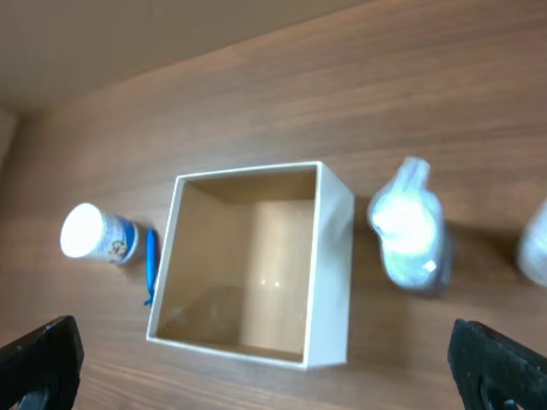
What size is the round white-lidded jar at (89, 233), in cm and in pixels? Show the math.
True span: about 11.3 cm
Opposite edges: (65, 223), (133, 253)
Apparent span = sqrt((133 - 65)^2 + (253 - 223)^2) = 74 px
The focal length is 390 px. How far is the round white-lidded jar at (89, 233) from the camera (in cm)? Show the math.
Depth = focal length * true span / apparent span = 390 * 11.3 / 74 = 59.6 cm
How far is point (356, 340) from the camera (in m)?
0.405
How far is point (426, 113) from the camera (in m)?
0.461
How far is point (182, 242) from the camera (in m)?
0.453
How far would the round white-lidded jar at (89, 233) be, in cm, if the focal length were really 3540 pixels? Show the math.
Depth = focal length * true span / apparent span = 3540 * 11.3 / 74 = 540.6 cm
